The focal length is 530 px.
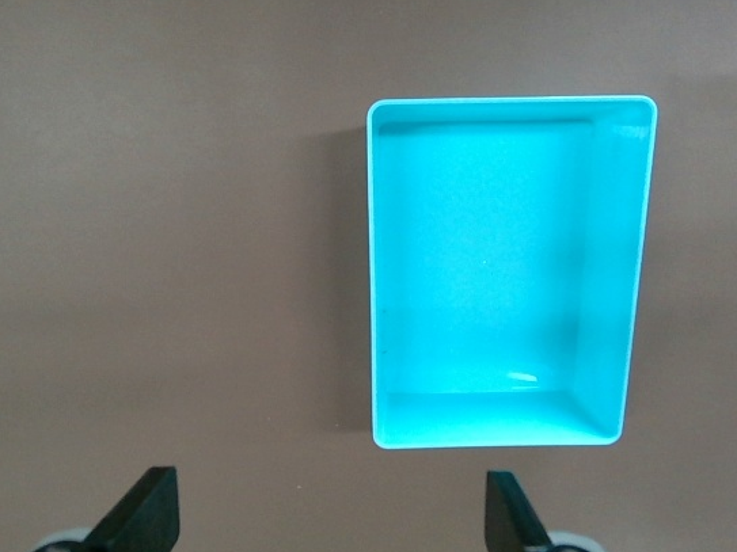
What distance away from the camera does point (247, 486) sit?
0.62 metres

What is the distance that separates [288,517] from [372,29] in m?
0.56

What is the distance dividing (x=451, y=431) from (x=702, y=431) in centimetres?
32.1

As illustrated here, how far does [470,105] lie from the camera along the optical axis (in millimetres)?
444

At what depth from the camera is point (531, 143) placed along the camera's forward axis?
1.754ft

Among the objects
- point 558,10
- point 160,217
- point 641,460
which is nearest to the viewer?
point 558,10

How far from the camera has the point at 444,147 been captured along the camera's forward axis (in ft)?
1.76

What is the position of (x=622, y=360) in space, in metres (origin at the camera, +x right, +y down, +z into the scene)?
(0.231, 0.077, 0.472)

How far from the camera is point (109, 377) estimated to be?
594mm

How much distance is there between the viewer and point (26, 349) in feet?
1.93

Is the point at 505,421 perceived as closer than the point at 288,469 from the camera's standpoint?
Yes

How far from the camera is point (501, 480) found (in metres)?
0.14

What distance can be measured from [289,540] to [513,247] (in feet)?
1.46

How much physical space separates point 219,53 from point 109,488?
1.690ft

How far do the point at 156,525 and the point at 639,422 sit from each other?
23.79 inches

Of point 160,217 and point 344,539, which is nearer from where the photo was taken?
point 160,217

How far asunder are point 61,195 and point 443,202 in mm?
400

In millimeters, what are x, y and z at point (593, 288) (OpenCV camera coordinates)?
(228, 13, 530)

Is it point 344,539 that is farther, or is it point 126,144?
point 344,539

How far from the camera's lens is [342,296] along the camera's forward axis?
572 millimetres

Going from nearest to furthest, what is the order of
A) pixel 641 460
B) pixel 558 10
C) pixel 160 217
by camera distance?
pixel 558 10
pixel 160 217
pixel 641 460

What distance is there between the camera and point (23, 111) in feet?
1.76

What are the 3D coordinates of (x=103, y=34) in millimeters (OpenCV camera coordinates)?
(-260, -237, 519)
